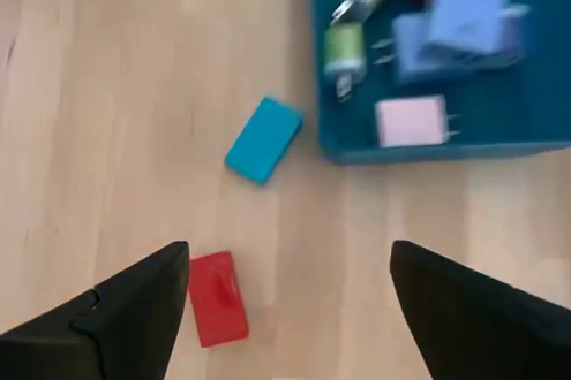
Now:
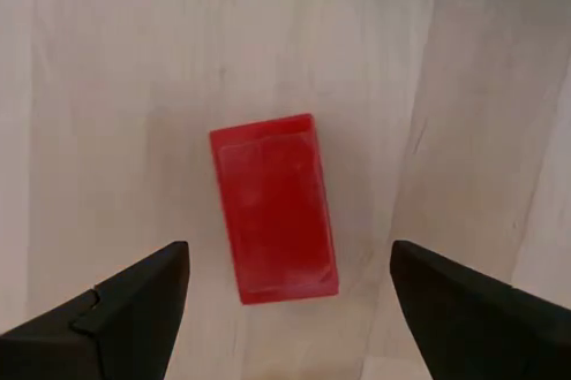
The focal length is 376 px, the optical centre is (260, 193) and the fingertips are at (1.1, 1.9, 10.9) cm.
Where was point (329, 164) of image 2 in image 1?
[241, 273]
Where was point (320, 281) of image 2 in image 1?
[239, 329]
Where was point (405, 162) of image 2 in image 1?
[277, 271]
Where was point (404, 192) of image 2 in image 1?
[278, 286]
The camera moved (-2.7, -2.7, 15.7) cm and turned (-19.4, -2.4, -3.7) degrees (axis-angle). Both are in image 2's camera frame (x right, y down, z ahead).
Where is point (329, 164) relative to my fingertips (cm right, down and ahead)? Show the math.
Match in image 1: (241, 273)
Lens distortion: small
Without the rotation = (241, 273) rotated by (19.4, 2.4, 3.7) degrees = (256, 143)
Shift in x = 256 - 329 = -73 px
Pixels from centre = 256 - 260 = -4 px
Depth = (focal length × move right - pixels from centre × move ahead) / shift = (376 × (-2.7) - (-4) × 15.7) / (-73) = (-1015.2 - (-62.8)) / (-73) = -952.4 / (-73) = 13.0 cm
Right of the camera = (x - centre x) × depth / focal length = (329 - 260) × 13.0 / 376 = 2.4 cm
Down from the camera = (y - centre y) × depth / focal length = (164 - 193) × 13.0 / 376 = -1.0 cm
Offset = (right, down, depth) - fingertips = (2.4, -1.0, 13.0) - (1.1, 1.9, 10.9) = (1.3, -2.9, 2.1) cm
If I closed now, would that point be between the fingertips? no
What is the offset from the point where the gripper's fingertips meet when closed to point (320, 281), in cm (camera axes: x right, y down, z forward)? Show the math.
Match in image 1: (239, 329)
Lens distortion: small
Without the rotation = (239, 329) rotated by (19.4, 2.4, 3.7) degrees = (251, 195)
Shift in y = 195 - 281 = -86 px
Pixels from centre = 195 - 193 = 2 px
Depth = (focal length × move down - pixels from centre × move ahead) / shift = (376 × (-2.7) - 2 × 15.7) / (-86) = (-1015.2 - 31.4) / (-86) = -1046.6 / (-86) = 12.2 cm
Right of the camera = (x - centre x) × depth / focal length = (320 - 260) × 12.2 / 376 = 1.9 cm
Down from the camera = (y - centre y) × depth / focal length = (281 - 193) × 12.2 / 376 = 2.9 cm
Offset = (right, down, depth) - fingertips = (1.9, 2.9, 12.2) - (1.1, 1.9, 10.9) = (0.8, 1.0, 1.3) cm
If I closed now, would that point be between the fingertips? maybe
